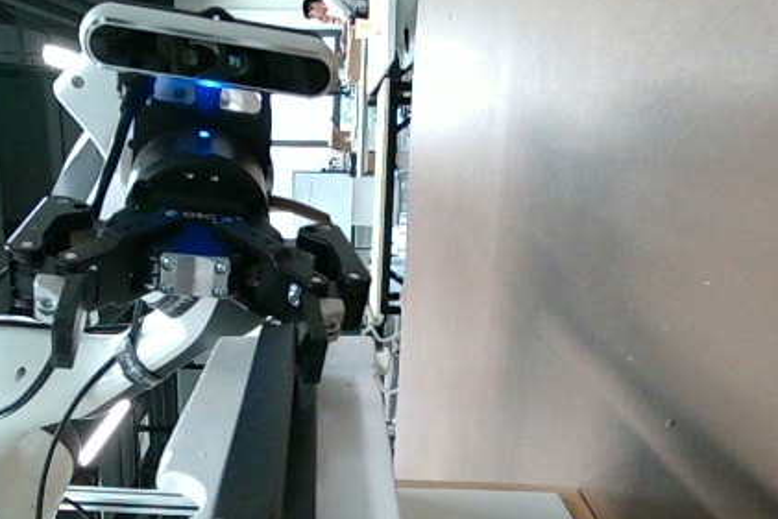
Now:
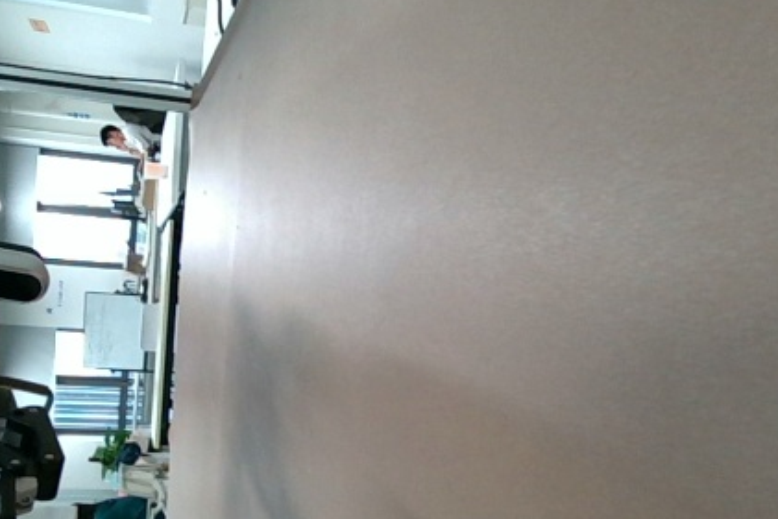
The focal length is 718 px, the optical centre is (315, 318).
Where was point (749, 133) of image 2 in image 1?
out of view
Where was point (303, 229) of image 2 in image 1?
out of view
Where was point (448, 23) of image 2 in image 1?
out of view
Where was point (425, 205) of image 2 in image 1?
out of view
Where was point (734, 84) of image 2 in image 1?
out of view
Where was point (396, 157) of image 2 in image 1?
out of view
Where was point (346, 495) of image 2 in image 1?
out of view
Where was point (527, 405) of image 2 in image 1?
out of view
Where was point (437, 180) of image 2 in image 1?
out of view
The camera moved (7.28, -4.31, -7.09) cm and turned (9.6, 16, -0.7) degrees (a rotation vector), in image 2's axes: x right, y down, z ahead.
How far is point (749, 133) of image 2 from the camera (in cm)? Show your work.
In image 1: out of view, so can't triangulate
Depth ~ 11.3 cm
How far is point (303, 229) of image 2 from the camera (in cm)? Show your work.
In image 1: out of view, so can't triangulate
Depth ~ 43.0 cm
